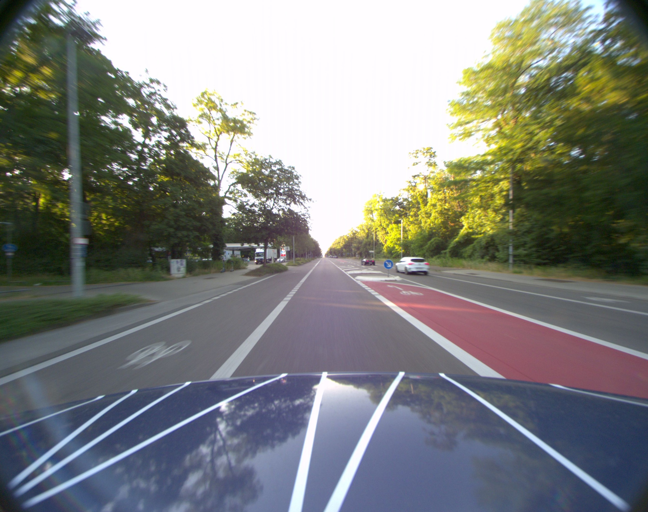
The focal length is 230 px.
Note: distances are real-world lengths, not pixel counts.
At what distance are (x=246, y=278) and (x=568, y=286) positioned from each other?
1935 centimetres

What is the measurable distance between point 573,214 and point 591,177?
7.65ft

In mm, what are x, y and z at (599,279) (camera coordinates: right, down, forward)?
(14664, 1142, 12175)

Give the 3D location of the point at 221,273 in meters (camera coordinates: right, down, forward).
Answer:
(-10.12, 1.47, 22.25)

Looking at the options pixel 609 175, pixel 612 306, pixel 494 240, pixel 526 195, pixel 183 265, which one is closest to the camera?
pixel 612 306

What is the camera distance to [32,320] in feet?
18.1

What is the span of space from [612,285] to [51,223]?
45812 mm

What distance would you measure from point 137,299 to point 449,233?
38009mm

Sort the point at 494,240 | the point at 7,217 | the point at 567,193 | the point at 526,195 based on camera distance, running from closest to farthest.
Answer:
the point at 567,193, the point at 526,195, the point at 494,240, the point at 7,217

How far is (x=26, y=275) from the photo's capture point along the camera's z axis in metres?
20.6

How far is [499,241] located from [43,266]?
129ft

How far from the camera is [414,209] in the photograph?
58096 mm

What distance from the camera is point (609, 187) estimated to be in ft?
26.8

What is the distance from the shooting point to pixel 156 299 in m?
9.82

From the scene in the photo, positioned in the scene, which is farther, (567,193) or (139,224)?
(139,224)

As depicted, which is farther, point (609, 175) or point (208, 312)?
point (609, 175)

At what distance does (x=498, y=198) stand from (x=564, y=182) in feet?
43.2

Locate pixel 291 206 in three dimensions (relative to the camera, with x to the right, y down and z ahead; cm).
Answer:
(-372, -569, 2490)

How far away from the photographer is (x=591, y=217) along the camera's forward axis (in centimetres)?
922

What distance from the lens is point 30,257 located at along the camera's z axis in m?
21.7

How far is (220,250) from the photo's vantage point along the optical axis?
27.3m

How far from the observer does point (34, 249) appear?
73.2ft
